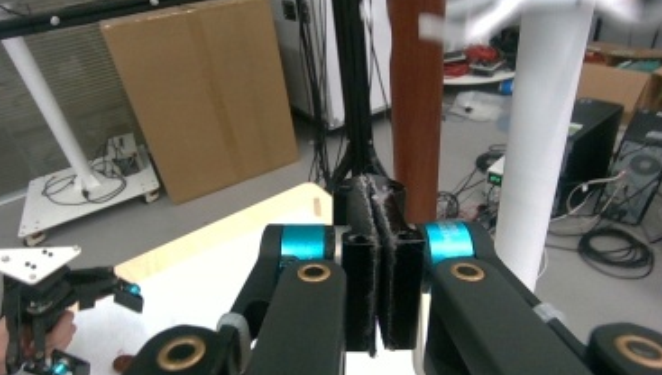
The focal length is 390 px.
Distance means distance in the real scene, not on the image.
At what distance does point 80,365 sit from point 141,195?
74.76 inches

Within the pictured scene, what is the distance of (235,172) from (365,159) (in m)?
0.82

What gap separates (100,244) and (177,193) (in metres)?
0.42

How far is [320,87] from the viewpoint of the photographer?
1470 millimetres

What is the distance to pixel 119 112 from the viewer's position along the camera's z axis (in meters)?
2.32

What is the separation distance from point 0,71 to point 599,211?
9.464ft

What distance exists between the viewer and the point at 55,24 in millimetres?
958

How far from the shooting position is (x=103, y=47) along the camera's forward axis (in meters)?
2.14

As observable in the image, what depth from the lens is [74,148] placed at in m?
1.99

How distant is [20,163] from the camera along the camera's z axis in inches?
87.56

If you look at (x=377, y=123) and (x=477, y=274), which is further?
(x=377, y=123)

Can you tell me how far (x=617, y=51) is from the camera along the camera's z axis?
2.30 m

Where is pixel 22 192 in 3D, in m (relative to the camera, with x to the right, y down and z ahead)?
(-1.837, 0.027, 2.287)

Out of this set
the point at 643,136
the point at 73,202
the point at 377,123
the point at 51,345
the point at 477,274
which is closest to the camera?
the point at 477,274

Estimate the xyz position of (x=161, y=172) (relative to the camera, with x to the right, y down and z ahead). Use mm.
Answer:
(-833, -75, 1910)

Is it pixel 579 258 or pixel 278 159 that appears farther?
pixel 278 159

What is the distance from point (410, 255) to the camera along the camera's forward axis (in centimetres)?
8.2

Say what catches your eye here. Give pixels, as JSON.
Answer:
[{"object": "brown handle", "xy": [415, 87]}]
